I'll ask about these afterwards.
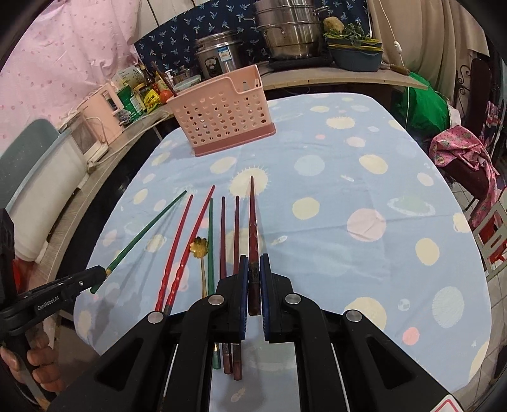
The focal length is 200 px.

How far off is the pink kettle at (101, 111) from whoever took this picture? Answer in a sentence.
The picture puts the pink kettle at (101, 111) at a depth of 21.2 in.

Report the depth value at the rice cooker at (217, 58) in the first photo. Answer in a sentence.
The scene depth at the rice cooker at (217, 58) in the first photo is 27.4 in.

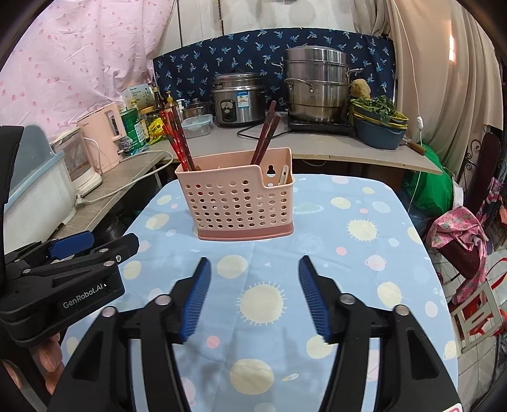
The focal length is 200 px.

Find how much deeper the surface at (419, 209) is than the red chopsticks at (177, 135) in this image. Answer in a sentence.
The additional distance from the camera to the surface at (419, 209), beyond the red chopsticks at (177, 135), is 15.5 in.

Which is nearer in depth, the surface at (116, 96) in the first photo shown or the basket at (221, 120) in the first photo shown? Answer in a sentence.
Of the surface at (116, 96) in the first photo shown and the basket at (221, 120) in the first photo shown, the one in front from the camera's view is the basket at (221, 120) in the first photo shown.

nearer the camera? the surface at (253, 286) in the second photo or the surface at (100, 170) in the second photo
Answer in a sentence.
The surface at (253, 286) in the second photo and the surface at (100, 170) in the second photo differ in depth, and the closer of them is the surface at (253, 286) in the second photo.

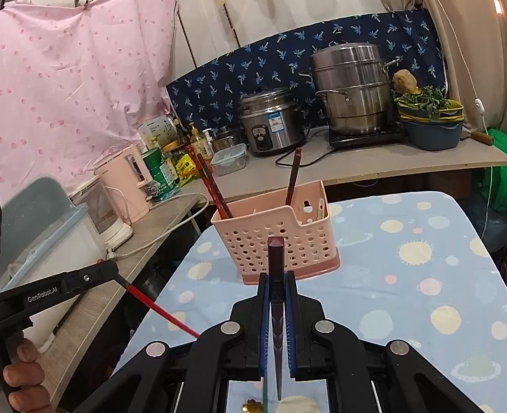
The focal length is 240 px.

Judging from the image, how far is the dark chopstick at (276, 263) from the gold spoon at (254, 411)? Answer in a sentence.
A string stretched from the dark chopstick at (276, 263) to the gold spoon at (254, 411) would measure 10.1 in.

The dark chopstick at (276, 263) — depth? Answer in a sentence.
The dark chopstick at (276, 263) is at a depth of 4.1 in.

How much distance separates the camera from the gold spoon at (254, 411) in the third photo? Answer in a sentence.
The distance between the camera and the gold spoon at (254, 411) in the third photo comes out to 8.7 in.

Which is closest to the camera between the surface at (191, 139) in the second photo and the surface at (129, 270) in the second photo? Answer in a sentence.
Depth-wise, of the surface at (191, 139) in the second photo and the surface at (129, 270) in the second photo, the nearer is the surface at (129, 270) in the second photo.

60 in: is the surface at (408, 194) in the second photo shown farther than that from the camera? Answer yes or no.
No.

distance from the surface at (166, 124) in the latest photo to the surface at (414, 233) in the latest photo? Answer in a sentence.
The real-world distance between the surface at (166, 124) in the latest photo and the surface at (414, 233) in the latest photo is approximately 51.1 in.

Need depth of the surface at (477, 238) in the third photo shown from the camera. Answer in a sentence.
The estimated depth of the surface at (477, 238) in the third photo shown from the camera is 11.7 in.

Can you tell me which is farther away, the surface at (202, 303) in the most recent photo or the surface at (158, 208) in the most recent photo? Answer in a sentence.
Depth comparison of the surface at (202, 303) in the most recent photo and the surface at (158, 208) in the most recent photo: the farther is the surface at (158, 208) in the most recent photo.

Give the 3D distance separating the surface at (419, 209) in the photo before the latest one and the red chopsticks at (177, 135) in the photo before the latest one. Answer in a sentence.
The segment joining the surface at (419, 209) in the photo before the latest one and the red chopsticks at (177, 135) in the photo before the latest one has a length of 40.1 in.

